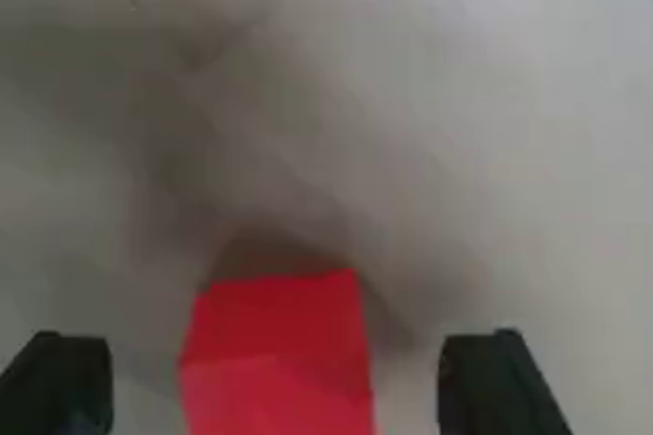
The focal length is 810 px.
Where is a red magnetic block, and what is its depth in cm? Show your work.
Position in the image: (273, 365)
Opposite edges: (183, 409), (371, 386)
Apparent size = sqrt((371 - 183)^2 + (409 - 386)^2) = 189 px
Actual size: about 3.4 cm
Depth = focal length * actual size / apparent size = 810 * 3.4 / 189 = 14.6 cm
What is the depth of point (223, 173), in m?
0.17
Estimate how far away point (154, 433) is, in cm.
18.4
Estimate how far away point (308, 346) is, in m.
0.14
